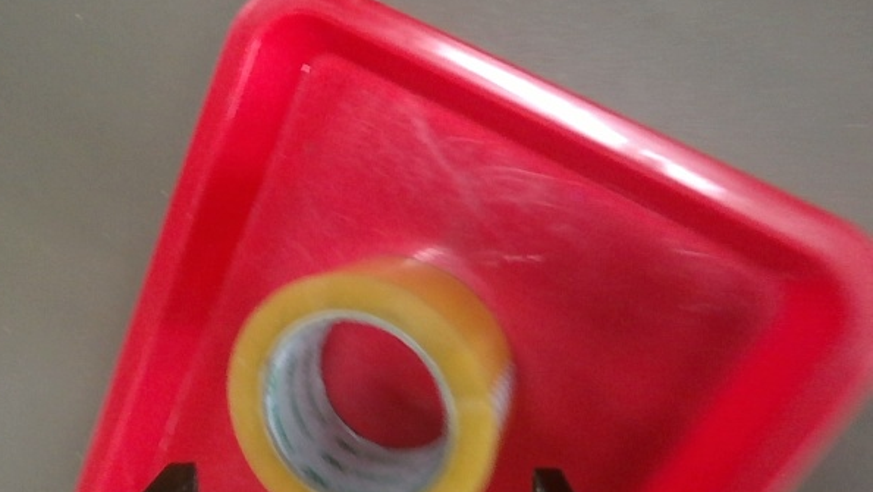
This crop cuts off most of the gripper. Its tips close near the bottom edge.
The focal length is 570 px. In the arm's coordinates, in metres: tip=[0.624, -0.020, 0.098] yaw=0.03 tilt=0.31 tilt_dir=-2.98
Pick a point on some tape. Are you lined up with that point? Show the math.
Tape: at (370, 398)
Going straight down, the gripper lands at: (446, 374)
Offset right in the picture ~ -0.037 m
Offset up in the picture ~ -0.016 m
Picture right, in the arm's axes = (cos(yaw), sin(yaw)) = (cos(0.03), sin(0.03)) = (1.000, 0.030)
Picture up, in the arm's axes = (-sin(yaw), cos(yaw)) = (-0.030, 1.000)
Move = offset right * picture right + offset up * picture up = -0.037 * (1.000, 0.030) + (-0.016) * (-0.030, 1.000) = (-0.037, -0.017) m
Goal = tip + move = (0.624, -0.020) + (-0.037, -0.017) = (0.587, -0.037) m
Length of the move = sqrt((-0.037)**2 + (-0.017)**2) = 0.041 m
Lined up (within 0.02 m)? 0.041 >= 0.02, so no
